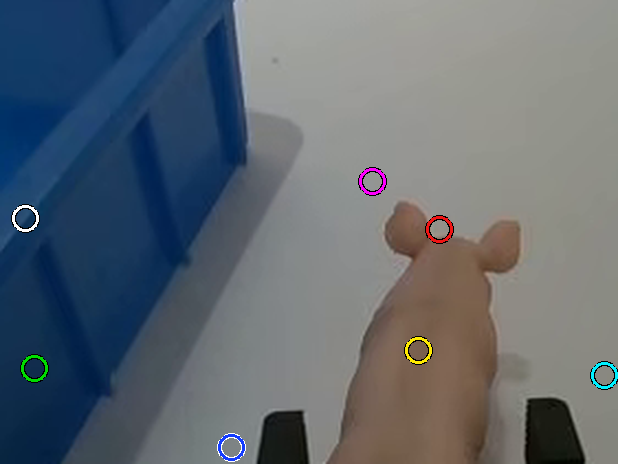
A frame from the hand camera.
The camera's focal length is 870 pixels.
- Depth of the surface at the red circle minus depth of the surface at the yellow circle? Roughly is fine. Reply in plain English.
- About 4 inches.
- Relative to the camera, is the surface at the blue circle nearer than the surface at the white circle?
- No
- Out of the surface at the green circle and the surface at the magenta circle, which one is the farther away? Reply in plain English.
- The surface at the magenta circle lies farther out.
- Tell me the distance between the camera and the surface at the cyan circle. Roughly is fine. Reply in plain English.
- Roughly 9 inches from the viewpoint.
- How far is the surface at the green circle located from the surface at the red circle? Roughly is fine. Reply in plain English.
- About 5 inches.
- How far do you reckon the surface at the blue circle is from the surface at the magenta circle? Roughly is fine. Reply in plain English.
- Around 4 inches, point to point.
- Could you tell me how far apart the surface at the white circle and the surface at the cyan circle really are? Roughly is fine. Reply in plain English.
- About 6 inches apart.
